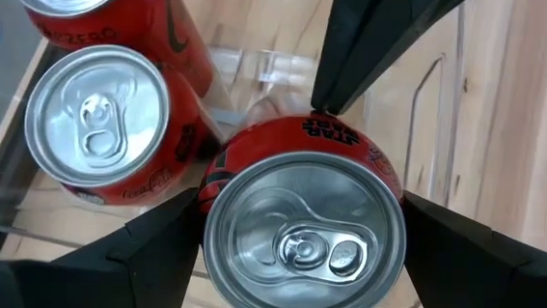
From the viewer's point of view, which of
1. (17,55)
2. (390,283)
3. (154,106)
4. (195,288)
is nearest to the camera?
(390,283)

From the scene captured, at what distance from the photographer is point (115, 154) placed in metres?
0.11

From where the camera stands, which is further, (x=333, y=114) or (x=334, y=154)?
(x=333, y=114)

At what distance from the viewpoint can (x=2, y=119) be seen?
23.1 centimetres

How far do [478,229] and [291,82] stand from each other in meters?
0.19

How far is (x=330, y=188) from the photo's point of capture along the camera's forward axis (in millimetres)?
82

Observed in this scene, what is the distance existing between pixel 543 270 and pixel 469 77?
229 millimetres

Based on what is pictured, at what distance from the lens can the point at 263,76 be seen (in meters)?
0.25

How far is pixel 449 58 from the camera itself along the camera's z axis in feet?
0.81

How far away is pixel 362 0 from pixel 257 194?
63 mm

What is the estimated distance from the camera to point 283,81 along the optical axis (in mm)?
248

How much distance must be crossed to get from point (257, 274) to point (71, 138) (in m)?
0.08

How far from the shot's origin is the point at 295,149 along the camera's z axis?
0.267ft

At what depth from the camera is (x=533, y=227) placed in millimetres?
222

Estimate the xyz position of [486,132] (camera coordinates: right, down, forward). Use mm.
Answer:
(161, -16, 236)

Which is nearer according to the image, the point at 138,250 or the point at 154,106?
the point at 138,250

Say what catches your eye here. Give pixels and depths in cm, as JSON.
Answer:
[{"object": "tilted red can", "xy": [305, 233], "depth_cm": 8.2}]

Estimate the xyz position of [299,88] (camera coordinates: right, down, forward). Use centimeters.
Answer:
(2.0, -5.1, 24.6)
